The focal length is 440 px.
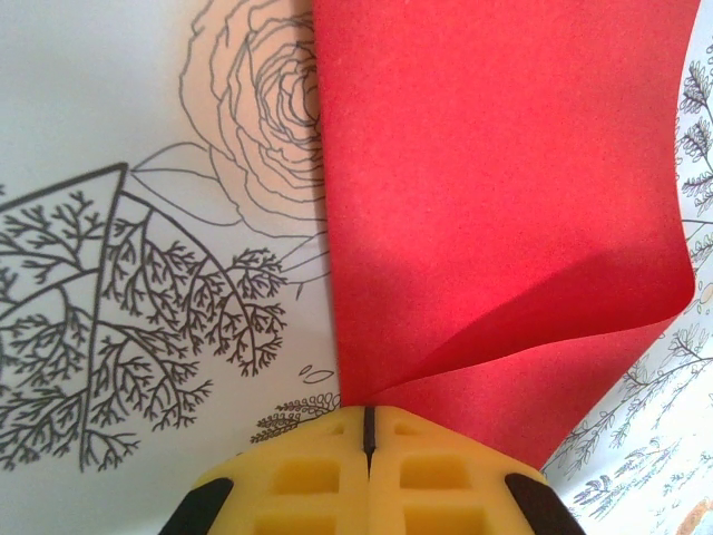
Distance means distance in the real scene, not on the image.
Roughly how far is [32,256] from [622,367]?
16.3 centimetres

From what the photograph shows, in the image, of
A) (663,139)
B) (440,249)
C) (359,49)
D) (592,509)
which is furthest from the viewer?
(592,509)

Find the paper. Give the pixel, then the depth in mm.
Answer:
[490, 201], 89 mm

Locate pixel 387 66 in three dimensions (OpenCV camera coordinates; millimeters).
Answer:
(4, -32, 68)

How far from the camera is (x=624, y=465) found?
18.4 centimetres

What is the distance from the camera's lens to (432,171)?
3.13 inches

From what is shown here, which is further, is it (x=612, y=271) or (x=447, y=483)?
(x=612, y=271)

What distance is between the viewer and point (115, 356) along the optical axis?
64 millimetres

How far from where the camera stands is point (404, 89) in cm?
7.1

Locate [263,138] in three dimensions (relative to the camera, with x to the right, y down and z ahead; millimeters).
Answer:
(-14, -19, 64)

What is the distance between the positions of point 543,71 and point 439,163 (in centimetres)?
2.9

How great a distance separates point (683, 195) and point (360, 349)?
0.113 metres

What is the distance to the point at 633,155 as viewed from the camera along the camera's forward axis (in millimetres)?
108

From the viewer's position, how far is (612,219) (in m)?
0.113

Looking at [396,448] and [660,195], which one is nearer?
[396,448]

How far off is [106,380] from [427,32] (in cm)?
7.3

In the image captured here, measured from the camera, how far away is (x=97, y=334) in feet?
0.201

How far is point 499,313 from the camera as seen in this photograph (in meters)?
0.103
